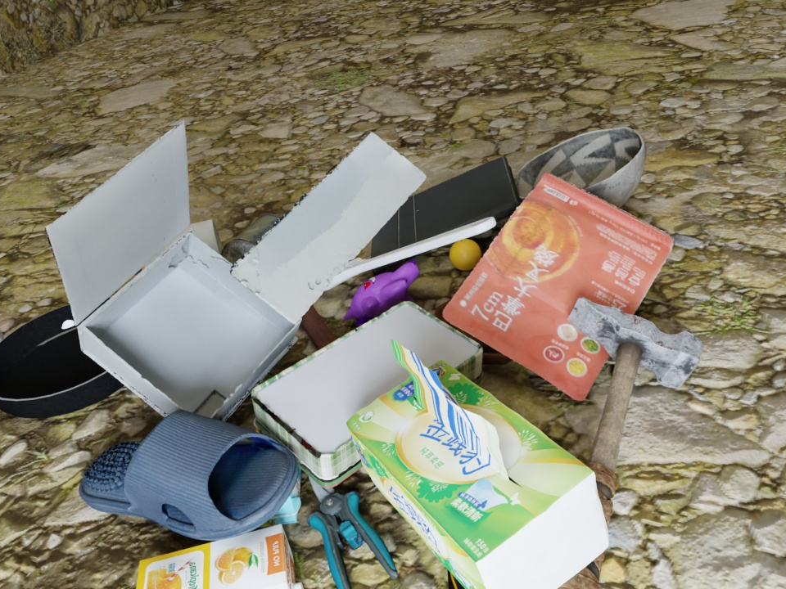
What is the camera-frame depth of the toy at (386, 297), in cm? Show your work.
Edges: (346, 312), (419, 274)
Real span across the view ≈ 9.6 cm
Span in pixels = √((419 − 346)² + (312 − 274)²) = 82 px
Focal length ≈ 750 px
Distance = focal length × real span ÷ span in pixels = 750 × 9.6 ÷ 82 = 87.8 cm
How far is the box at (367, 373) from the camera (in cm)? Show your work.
Edges: (285, 445), (446, 322)
Real span across the view ≈ 18.9 cm
Span in pixels = √((446 − 285)² + (445 − 322)²) = 203 px
Distance = focal length × real span ÷ span in pixels = 750 × 18.9 ÷ 203 = 69.8 cm
